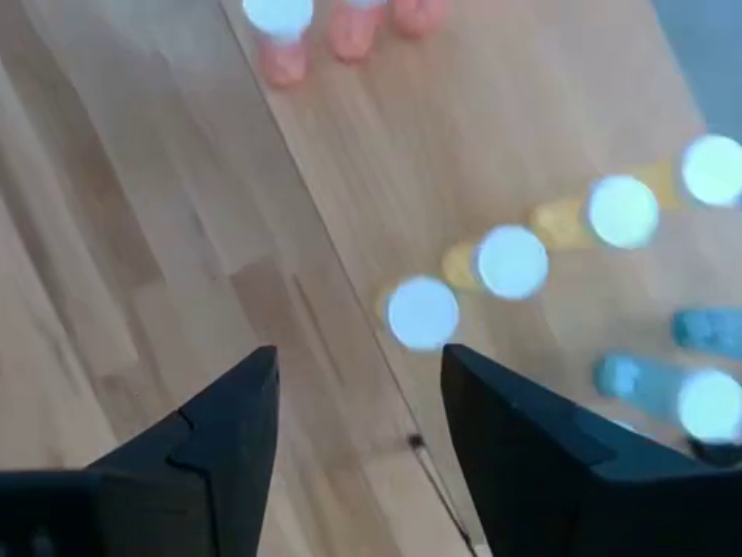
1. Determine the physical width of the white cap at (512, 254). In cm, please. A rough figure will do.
3 centimetres.
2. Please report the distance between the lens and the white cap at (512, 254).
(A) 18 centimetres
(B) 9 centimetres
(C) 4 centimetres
A
